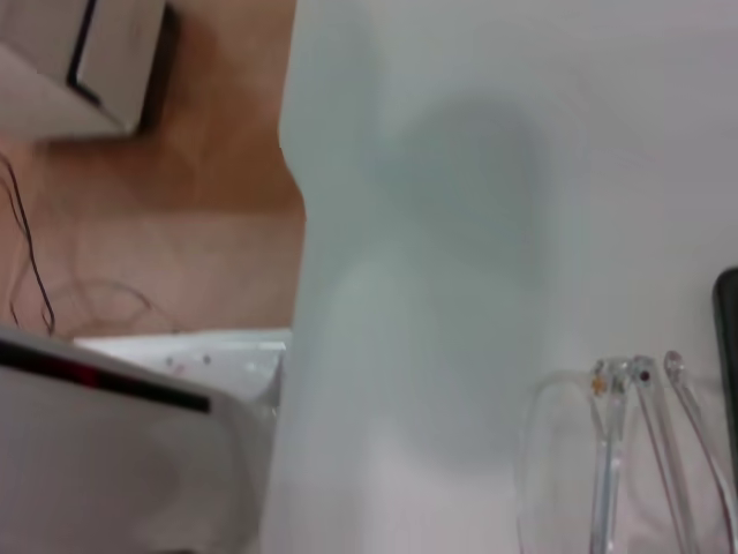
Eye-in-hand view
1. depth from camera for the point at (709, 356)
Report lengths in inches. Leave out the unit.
11.4
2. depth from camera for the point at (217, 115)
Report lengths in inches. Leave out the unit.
52.5
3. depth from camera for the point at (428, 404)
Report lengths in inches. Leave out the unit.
12.4
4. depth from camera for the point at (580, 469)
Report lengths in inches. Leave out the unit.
11.4
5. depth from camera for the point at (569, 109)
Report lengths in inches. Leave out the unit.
13.5
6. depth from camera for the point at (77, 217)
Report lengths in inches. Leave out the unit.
53.1
